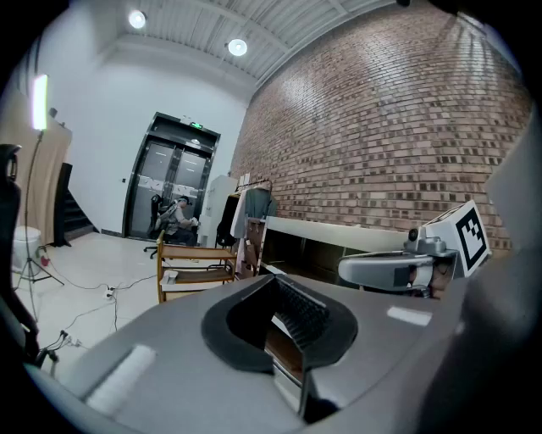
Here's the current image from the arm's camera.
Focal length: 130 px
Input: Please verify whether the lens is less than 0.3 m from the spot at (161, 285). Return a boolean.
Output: False
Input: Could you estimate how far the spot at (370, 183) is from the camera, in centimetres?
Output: Its depth is about 80.1 cm.
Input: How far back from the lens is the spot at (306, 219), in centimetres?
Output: It's 122.3 cm away.
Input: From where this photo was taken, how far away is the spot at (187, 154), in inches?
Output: The camera is 117.6 in from the spot at (187, 154).
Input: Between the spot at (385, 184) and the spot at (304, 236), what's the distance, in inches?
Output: Just about 28.6 in.
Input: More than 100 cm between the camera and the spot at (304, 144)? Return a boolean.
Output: True
